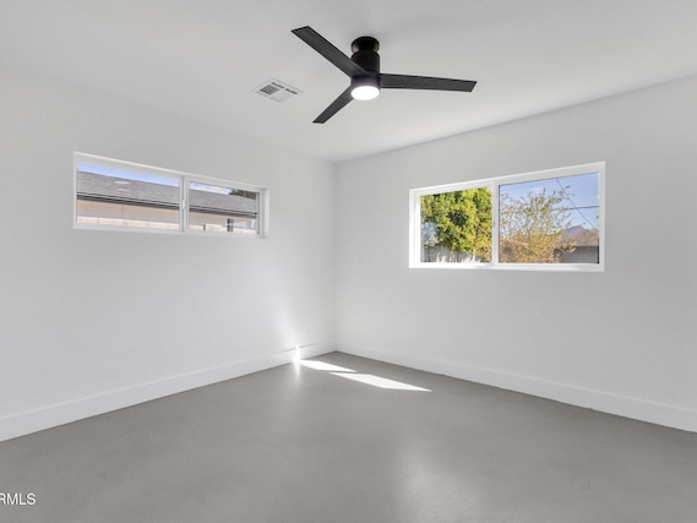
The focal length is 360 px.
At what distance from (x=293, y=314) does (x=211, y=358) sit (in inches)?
45.3

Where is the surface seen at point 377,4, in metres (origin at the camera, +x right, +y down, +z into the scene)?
(0.15, -1.35, 1.90)

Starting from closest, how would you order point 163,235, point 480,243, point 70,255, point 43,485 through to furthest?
point 43,485 → point 70,255 → point 163,235 → point 480,243

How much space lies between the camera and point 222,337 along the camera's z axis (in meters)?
3.77

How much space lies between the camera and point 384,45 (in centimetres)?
227

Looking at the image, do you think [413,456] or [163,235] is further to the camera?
[163,235]

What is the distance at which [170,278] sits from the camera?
3.38 meters

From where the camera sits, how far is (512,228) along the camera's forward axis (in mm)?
3739

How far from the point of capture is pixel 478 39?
2.23 meters

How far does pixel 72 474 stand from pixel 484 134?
4.28 metres

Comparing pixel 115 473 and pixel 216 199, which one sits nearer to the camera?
pixel 115 473

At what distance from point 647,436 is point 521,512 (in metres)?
1.51

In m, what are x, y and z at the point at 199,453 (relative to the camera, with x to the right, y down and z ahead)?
(-0.96, 1.24, 2.30)

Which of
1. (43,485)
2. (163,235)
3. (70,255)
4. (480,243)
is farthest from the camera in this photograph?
(480,243)

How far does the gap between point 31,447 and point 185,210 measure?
2.19 m

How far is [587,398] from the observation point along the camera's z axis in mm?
3136

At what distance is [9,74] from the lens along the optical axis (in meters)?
2.48

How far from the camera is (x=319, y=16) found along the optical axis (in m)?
1.99

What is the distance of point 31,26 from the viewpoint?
2.05 meters

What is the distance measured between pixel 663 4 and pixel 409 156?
101 inches

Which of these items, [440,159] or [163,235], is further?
[440,159]

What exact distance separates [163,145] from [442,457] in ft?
11.2

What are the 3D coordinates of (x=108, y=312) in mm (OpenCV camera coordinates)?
(-2003, 428, 2961)
